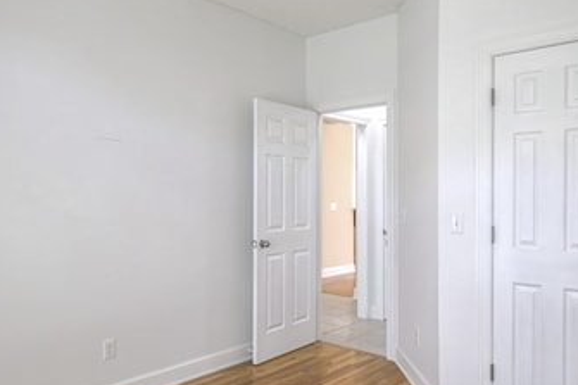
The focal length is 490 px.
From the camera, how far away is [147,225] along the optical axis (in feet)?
11.2

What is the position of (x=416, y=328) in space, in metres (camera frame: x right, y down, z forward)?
(0.90, 0.96, 3.37)

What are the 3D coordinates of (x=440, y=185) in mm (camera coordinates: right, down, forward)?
(916, -41, 2874)

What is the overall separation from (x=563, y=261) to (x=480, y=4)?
1482 mm

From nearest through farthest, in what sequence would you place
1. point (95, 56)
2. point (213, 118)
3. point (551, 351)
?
point (551, 351)
point (95, 56)
point (213, 118)

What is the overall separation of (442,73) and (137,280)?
240cm

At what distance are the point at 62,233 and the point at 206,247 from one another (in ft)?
3.53

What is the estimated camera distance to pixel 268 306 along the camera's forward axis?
398 centimetres

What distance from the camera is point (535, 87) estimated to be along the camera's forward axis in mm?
2514

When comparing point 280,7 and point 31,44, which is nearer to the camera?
point 31,44

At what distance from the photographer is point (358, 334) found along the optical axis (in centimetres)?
470

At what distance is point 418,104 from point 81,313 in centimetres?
258

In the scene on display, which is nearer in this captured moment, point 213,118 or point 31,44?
point 31,44

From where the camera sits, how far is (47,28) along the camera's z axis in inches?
116

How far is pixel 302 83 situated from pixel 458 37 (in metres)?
2.00

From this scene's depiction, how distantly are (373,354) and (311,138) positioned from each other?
1947mm

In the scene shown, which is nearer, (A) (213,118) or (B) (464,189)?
(B) (464,189)

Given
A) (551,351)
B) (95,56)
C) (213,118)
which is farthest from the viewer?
(213,118)

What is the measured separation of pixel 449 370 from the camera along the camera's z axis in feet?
9.21

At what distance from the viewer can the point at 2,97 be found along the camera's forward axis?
9.09 ft

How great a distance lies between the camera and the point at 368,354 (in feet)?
13.3

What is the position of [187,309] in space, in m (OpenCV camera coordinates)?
(-0.75, 0.87, 3.64)

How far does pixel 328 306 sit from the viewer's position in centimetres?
594
